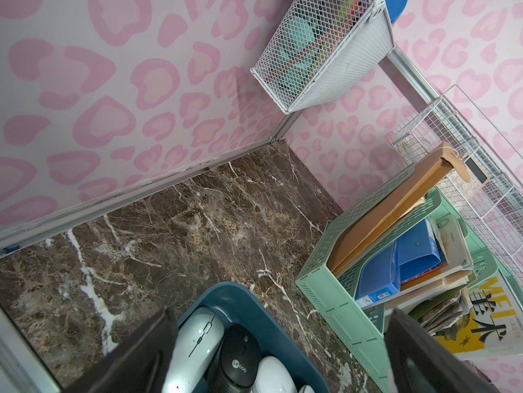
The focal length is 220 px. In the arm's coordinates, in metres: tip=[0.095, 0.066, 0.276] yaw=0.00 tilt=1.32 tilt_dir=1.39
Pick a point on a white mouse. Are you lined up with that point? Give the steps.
White mouse: pixel (200, 333)
Going straight down, the gripper lands at: (140, 390)
Offset right in the image ≈ 0.042 m
Offset up in the image ≈ 0.053 m
Image right, in the arm's axes = (cos(yaw), sin(yaw)) = (cos(0.00), sin(0.00)) = (1.000, 0.000)
Image up, in the arm's axes = (-sin(yaw), cos(yaw)) = (0.000, 1.000)
Move = offset right × image right + offset up × image up = 0.042 × (1.000, 0.000) + 0.053 × (0.000, 1.000) = (0.042, 0.053) m
Target = tip + move = (0.095, 0.066) + (0.042, 0.053) = (0.137, 0.119) m
Distance to move = √(0.042² + 0.053²) = 0.068 m
Lined up (within 0.02 m)? 0.068 ≥ 0.02, so no
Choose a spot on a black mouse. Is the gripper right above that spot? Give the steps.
Black mouse: pixel (233, 369)
Going straight down, the gripper lands at: (140, 390)
Offset right in the image ≈ 0.086 m
Offset up in the image ≈ 0.020 m
Image right, in the arm's axes = (cos(yaw), sin(yaw)) = (cos(0.00), sin(0.00)) = (1.000, 0.000)
Image up, in the arm's axes = (-sin(yaw), cos(yaw)) = (0.000, 1.000)
Move = offset right × image right + offset up × image up = 0.086 × (1.000, 0.000) + 0.020 × (0.000, 1.000) = (0.086, 0.020) m
Target = tip + move = (0.095, 0.066) + (0.086, 0.020) = (0.181, 0.086) m
Distance to move = √(0.086² + 0.020²) = 0.088 m
Lined up (within 0.02 m)? 0.088 ≥ 0.02, so no
